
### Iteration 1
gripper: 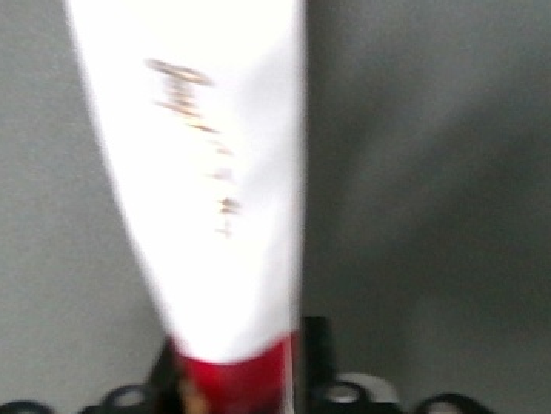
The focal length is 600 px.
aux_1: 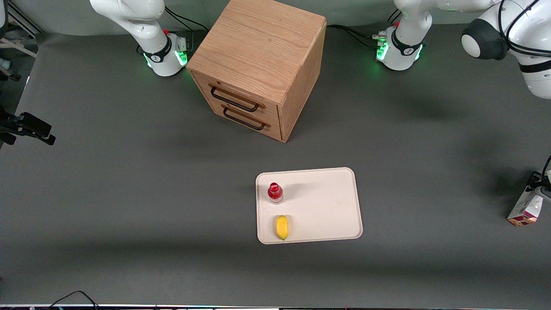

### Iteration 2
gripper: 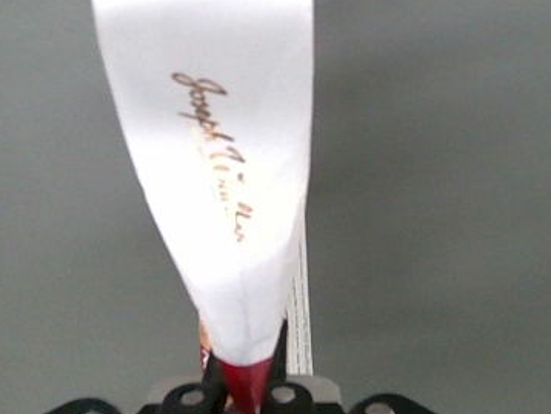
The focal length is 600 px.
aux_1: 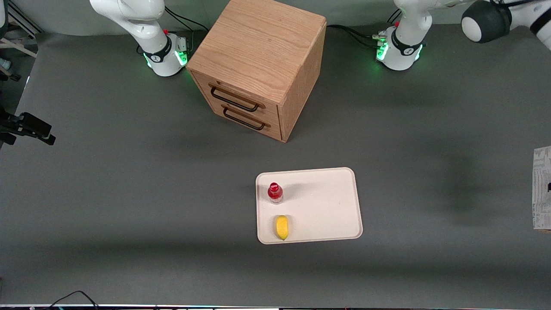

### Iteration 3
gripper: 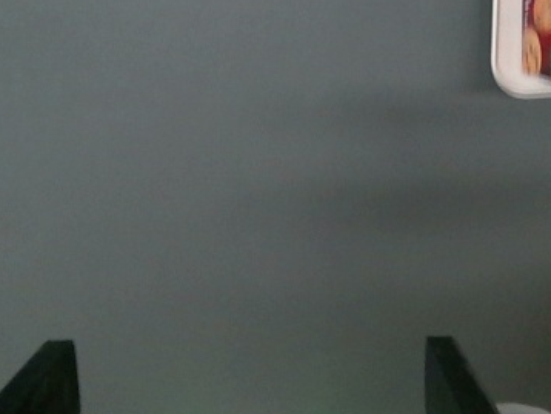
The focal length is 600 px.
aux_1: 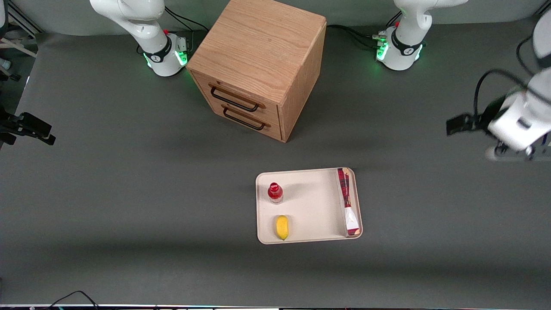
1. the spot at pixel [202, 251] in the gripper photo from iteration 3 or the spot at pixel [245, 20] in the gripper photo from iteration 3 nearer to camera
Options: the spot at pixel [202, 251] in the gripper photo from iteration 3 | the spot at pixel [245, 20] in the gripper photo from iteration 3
the spot at pixel [245, 20] in the gripper photo from iteration 3
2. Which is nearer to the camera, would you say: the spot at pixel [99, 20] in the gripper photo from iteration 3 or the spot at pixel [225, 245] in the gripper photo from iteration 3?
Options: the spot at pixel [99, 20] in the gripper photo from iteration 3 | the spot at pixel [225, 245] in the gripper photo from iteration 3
the spot at pixel [99, 20] in the gripper photo from iteration 3
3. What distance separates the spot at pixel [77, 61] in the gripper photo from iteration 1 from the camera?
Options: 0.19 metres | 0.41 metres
0.19 metres
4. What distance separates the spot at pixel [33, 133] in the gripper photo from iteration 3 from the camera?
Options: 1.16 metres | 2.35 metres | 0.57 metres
0.57 metres
